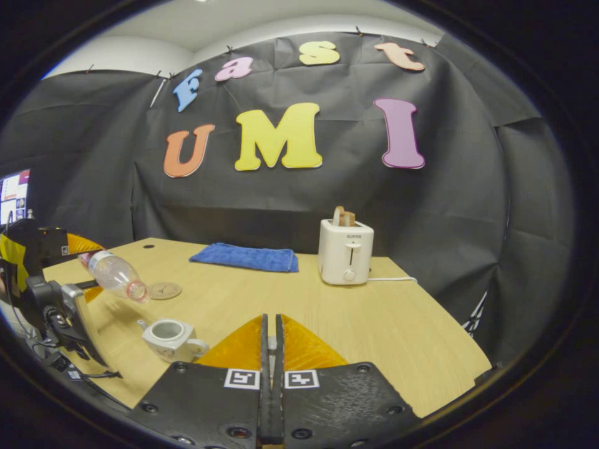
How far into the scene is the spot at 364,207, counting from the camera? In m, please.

0.659 m.

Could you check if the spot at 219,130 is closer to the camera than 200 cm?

Yes.

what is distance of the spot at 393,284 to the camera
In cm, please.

47.6 cm.

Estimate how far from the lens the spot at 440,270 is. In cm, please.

59.3 cm.

